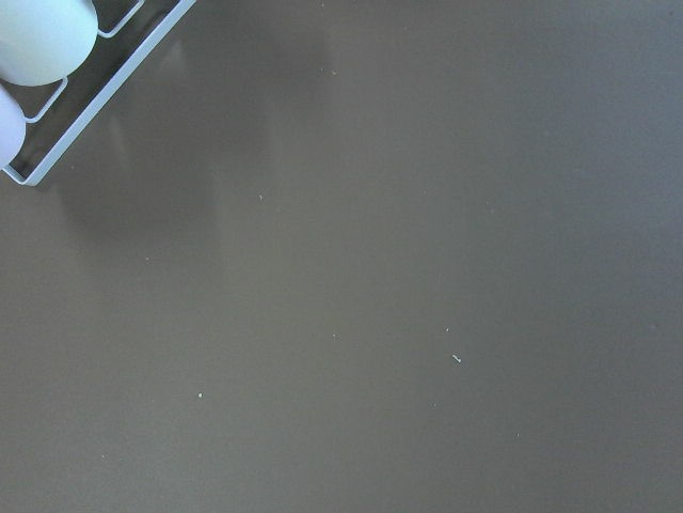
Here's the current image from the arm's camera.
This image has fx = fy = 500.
> In three-dimensional space, how far apart are point (x=560, y=212) and point (x=43, y=90)?
Close to 41.4 cm.
> Taking depth into account, what's the distance between point (x=379, y=316) and point (x=49, y=270)?
Around 26.6 cm.
> Tell me how far into the scene point (x=248, y=43) sits, measured from the camera.
That's 38.5 cm.
> How far back from the lens is point (x=317, y=131)?
That's 38.8 cm.
> Roughly how far is point (x=511, y=184) from point (x=317, y=131) in the actual scene?
Best guess: 15.7 cm.
> Estimate the camera's range to point (x=511, y=184).
Roughly 38.7 cm from the viewpoint.
> depth from camera for point (x=379, y=316)
39.4 cm, roughly.
